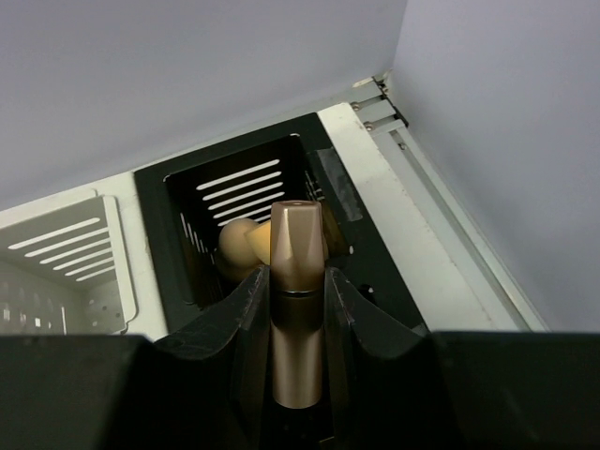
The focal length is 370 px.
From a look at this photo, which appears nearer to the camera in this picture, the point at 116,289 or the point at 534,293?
the point at 116,289

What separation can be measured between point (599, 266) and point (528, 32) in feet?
0.549

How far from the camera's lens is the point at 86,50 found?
0.860 ft

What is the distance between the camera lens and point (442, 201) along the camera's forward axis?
0.348m

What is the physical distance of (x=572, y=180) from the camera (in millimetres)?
250

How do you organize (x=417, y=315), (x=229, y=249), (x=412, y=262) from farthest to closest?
1. (x=412, y=262)
2. (x=229, y=249)
3. (x=417, y=315)

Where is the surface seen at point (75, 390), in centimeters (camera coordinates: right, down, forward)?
(-1.9, 1.4, 3.1)

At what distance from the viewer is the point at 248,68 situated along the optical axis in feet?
1.096

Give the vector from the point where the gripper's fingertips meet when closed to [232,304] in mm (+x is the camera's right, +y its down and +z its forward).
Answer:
(-18, 1, -47)

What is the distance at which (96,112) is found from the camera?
30.8cm

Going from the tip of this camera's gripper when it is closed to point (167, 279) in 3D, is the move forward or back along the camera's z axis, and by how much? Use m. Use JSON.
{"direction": "forward", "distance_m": 0.022}

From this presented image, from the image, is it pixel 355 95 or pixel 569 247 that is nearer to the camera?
pixel 569 247

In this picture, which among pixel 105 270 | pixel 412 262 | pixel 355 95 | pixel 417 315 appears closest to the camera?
pixel 417 315

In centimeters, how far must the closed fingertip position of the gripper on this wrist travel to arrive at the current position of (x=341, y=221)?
4.3

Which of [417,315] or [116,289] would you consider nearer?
[417,315]

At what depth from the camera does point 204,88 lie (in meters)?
0.333

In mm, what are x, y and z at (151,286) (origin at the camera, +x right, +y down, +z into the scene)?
(-67, 29, 170)

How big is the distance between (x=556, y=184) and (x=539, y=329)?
0.396 feet

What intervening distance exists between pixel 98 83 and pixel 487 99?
0.309m

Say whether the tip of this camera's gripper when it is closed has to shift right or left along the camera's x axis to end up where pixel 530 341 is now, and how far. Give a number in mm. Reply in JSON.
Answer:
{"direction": "right", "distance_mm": 21}

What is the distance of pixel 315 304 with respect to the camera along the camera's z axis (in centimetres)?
13.9

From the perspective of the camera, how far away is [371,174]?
0.339 m

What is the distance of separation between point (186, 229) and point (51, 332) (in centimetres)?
12.6

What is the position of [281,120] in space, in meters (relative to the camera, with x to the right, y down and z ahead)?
(-0.016, -0.108, 0.387)

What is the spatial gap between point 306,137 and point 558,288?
24.7 cm

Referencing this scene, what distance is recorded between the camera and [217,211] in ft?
0.777

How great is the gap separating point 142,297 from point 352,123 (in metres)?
0.269
